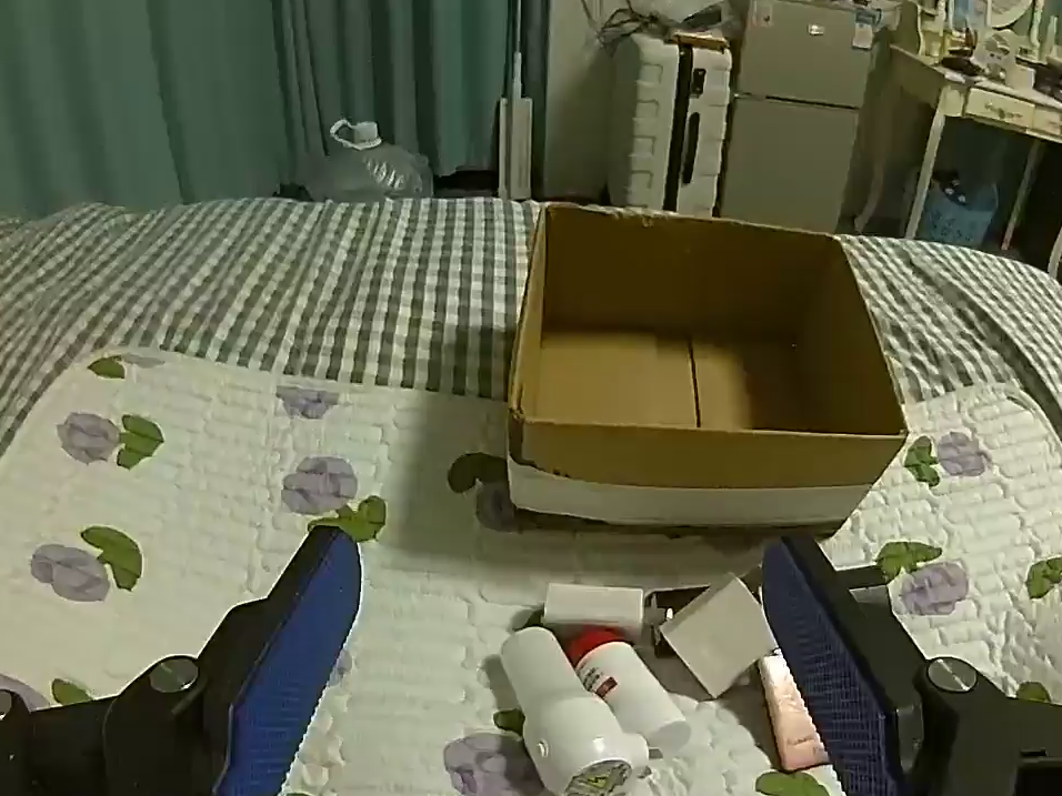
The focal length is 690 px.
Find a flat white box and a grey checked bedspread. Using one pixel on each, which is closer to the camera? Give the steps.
Flat white box: at (595, 607), depth ≈ 33.6 cm
Grey checked bedspread: at (318, 280), depth ≈ 53.6 cm
Depths: 33.6 < 53.6
Closer to the camera: flat white box
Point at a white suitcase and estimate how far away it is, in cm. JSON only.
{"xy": [679, 130], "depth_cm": 175.7}
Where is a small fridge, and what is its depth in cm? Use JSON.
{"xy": [795, 124], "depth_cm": 177.0}
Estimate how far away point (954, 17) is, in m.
1.70
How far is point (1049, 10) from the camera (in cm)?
168.6
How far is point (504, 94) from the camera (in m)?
2.15
